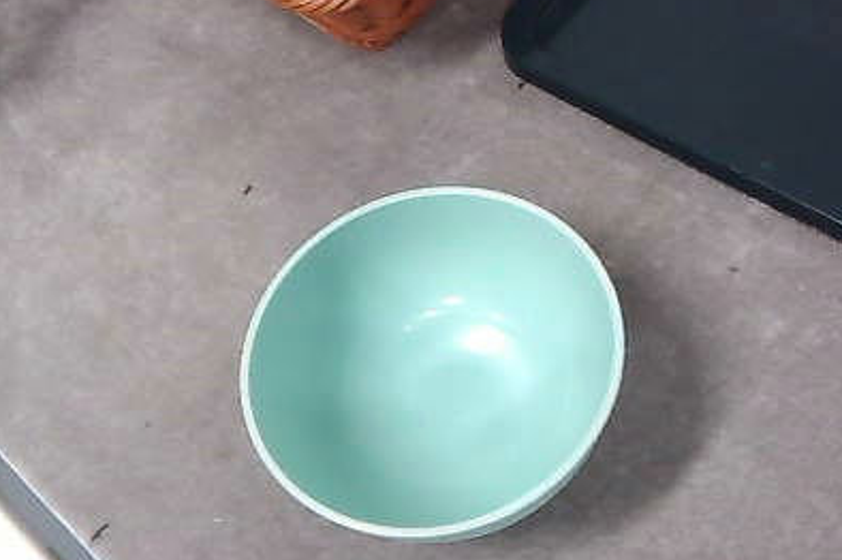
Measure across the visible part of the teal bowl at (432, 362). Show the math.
Actual size ≈ 11.7 cm
Edge pixels: (240, 363), (622, 363)
Apparent size = 622 - 240 = 382 px
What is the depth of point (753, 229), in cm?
33.9
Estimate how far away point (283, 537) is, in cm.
34.6
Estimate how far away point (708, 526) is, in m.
0.30
